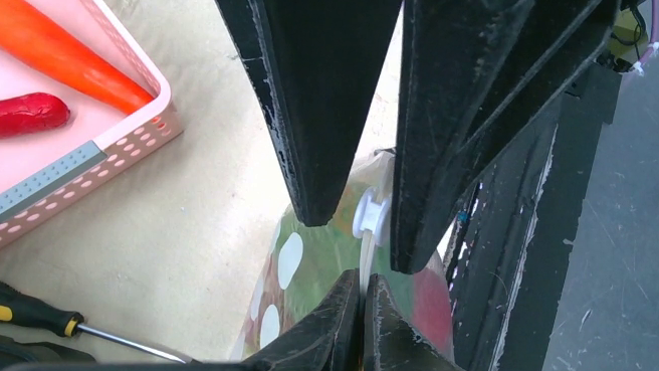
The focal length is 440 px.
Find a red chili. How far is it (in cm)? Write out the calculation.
Pixel: (28, 114)
Edge pixels: (8, 99), (14, 135)
Size in pixels = sqrt((14 - 8)^2 + (135 - 99)^2) = 36 px
Physical size ≈ 2.8 cm
Depth = focal length * physical size / size in pixels = 440 * 2.8 / 36 = 34.2 cm
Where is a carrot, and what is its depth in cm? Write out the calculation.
Pixel: (1, 16)
Edge pixels: (43, 73), (67, 32)
Size in pixels = sqrt((67 - 43)^2 + (73 - 32)^2) = 48 px
Physical size ≈ 3.9 cm
Depth = focal length * physical size / size in pixels = 440 * 3.9 / 48 = 35.8 cm
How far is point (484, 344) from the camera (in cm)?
40.6
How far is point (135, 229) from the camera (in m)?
0.37
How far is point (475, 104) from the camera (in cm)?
7.3
